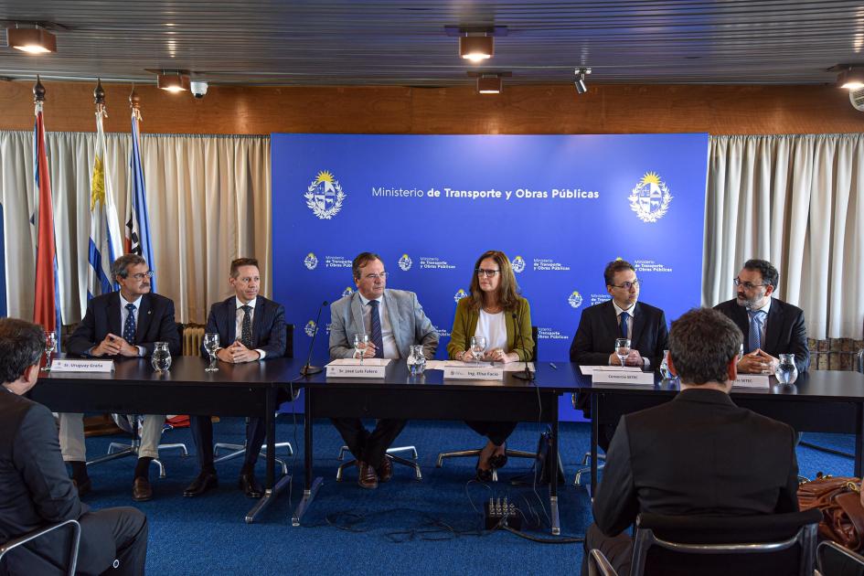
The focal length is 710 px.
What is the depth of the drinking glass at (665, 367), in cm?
364.2
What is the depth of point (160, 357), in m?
3.699
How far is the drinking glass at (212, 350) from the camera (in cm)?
384.2
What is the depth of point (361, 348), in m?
3.814
